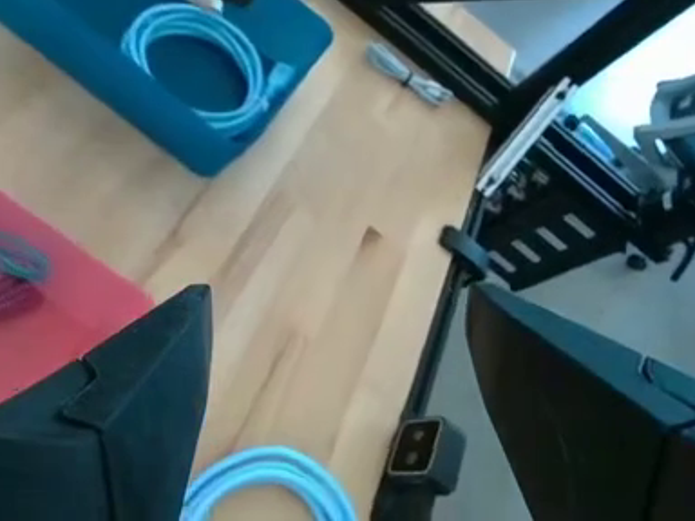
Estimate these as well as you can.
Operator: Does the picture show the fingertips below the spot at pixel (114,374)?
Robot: No.
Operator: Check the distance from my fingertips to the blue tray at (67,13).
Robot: About 36.8 cm.
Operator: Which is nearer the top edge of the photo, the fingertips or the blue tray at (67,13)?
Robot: The blue tray at (67,13).
